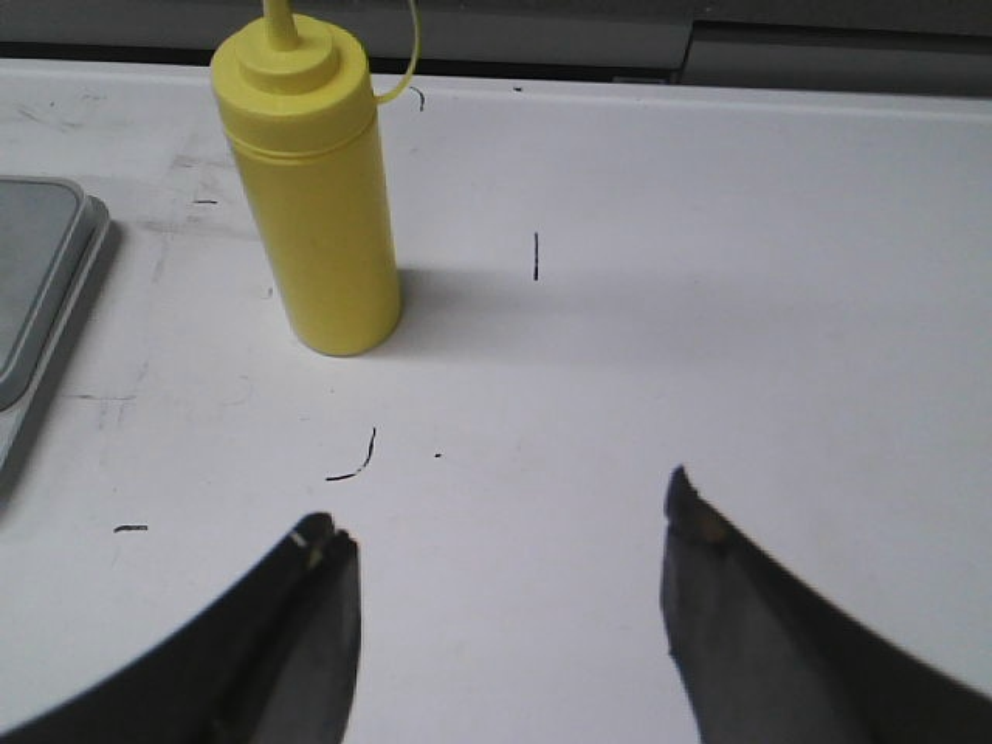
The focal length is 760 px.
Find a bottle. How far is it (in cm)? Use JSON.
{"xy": [290, 76], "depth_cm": 28.1}
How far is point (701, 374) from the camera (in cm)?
41.5
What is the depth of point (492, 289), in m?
0.446
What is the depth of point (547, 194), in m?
0.490
